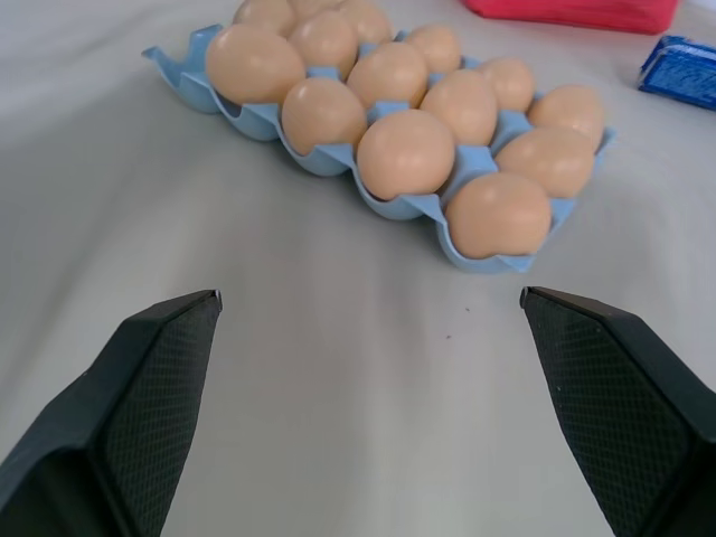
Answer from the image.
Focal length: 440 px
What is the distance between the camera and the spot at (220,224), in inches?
8.1 in
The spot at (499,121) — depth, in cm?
23.2 cm
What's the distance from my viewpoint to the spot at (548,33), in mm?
425 mm
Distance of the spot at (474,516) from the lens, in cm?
13.4 cm
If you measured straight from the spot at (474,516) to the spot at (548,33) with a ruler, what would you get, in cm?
44.7 cm
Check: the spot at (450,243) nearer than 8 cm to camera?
no
